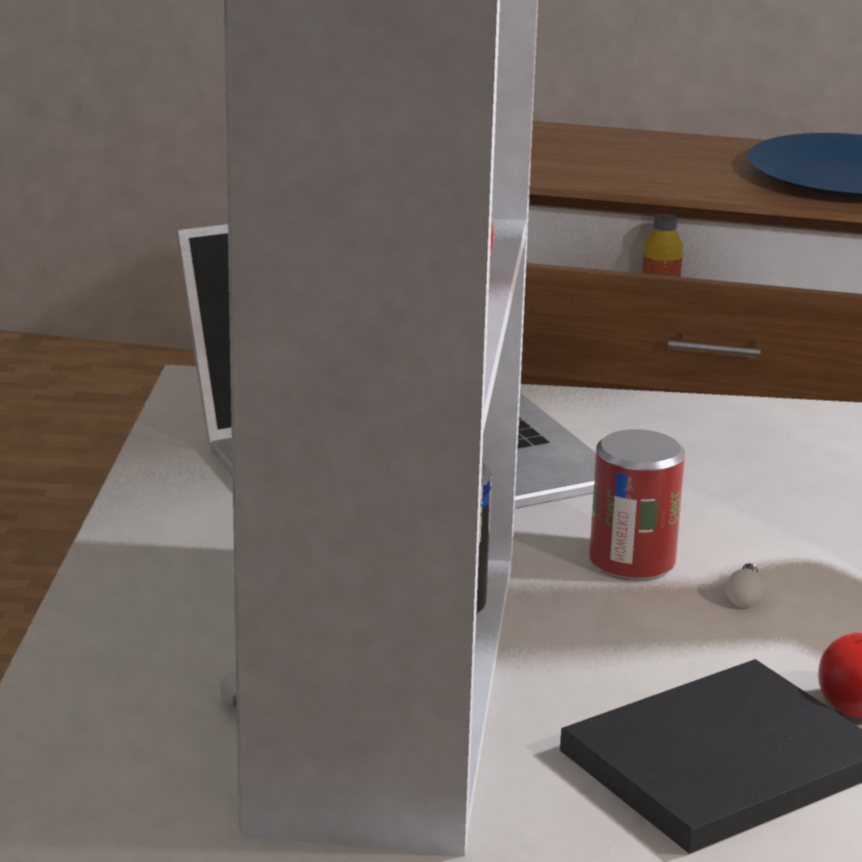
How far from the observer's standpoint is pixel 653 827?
1.39 meters

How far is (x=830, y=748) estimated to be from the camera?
1446 millimetres

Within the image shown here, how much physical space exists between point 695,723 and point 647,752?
0.06 m

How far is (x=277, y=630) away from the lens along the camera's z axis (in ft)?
4.26

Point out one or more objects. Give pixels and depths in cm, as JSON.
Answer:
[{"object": "bulb", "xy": [746, 586], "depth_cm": 165.2}]

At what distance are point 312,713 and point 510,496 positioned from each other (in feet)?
1.32

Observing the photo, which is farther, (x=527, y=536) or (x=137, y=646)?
(x=527, y=536)

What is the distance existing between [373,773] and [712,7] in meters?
2.50

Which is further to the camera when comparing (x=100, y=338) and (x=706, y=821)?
(x=100, y=338)

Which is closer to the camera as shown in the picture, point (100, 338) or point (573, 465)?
point (573, 465)

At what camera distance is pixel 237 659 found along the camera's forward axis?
1.32m

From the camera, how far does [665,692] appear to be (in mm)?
1509

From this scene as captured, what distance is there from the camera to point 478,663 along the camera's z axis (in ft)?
5.09

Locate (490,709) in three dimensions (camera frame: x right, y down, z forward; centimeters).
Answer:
(4.5, 20.9, 152.0)

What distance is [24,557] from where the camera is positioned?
10.661 feet

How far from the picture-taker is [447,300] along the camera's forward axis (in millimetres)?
1193

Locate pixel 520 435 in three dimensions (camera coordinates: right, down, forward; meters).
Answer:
(0.085, 0.005, 1.936)

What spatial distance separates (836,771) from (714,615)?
0.26 m
